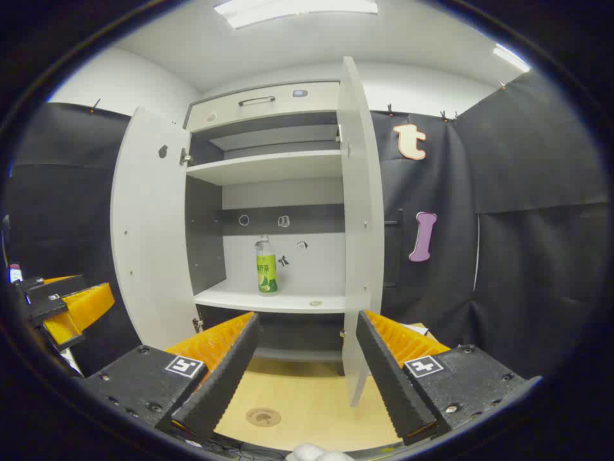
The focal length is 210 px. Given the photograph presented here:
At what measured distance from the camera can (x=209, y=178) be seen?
2.033 ft

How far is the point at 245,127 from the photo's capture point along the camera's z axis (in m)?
0.566

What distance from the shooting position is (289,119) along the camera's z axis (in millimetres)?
542

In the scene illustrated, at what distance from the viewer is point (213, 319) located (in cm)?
61.3

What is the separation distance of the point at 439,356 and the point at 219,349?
0.377 feet

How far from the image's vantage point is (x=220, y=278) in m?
0.703

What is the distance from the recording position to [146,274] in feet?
1.178

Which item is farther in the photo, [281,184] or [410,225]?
[410,225]

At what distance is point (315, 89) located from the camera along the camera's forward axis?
0.488 m

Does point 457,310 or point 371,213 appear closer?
point 371,213

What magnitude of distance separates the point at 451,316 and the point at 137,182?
1.575 metres

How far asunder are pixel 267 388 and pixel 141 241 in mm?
624

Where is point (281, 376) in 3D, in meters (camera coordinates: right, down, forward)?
(-0.087, 0.575, 0.539)

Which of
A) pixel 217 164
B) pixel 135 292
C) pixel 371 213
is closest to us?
pixel 371 213

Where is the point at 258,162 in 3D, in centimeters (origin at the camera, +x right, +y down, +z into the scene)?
(-13.1, -21.1, 51.9)

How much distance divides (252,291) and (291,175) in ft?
1.484

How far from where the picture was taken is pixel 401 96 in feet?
3.119

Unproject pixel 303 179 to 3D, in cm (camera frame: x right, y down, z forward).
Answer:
(-1.2, -20.3, 70.0)

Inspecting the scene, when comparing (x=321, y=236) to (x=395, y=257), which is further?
(x=395, y=257)

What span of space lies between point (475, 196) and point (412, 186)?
42.3 centimetres

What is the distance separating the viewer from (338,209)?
0.684m

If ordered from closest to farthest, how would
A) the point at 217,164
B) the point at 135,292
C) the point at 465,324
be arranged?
1. the point at 135,292
2. the point at 217,164
3. the point at 465,324

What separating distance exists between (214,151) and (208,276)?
53.2 centimetres
